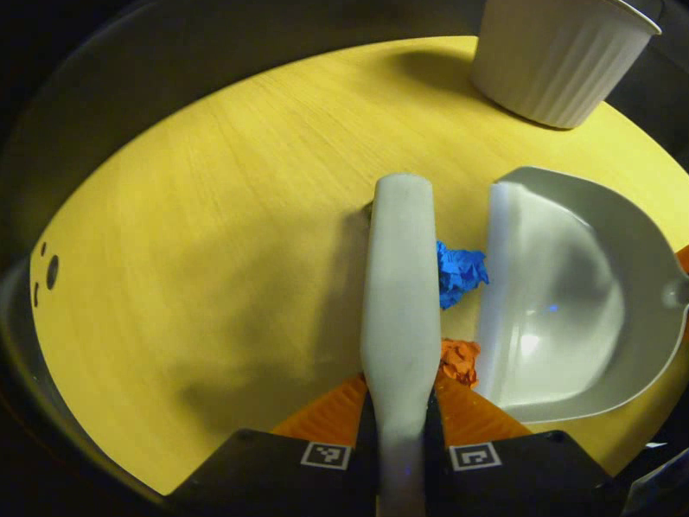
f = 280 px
[request] Find the depth of the point at <464, 326>.
a: 6.8 inches
b: 15.8 inches
c: 10.4 inches
[reply] a: 6.8 inches
[request] For this image, is the point at <258, 149> less than 20 inches away from the camera?
a: Yes
b: No
[reply] a: Yes
[request] how far is the point at <499, 412> from the point at <258, 149> in real life
a: 11.4 inches
b: 22.1 inches
c: 5.9 inches
[reply] a: 11.4 inches
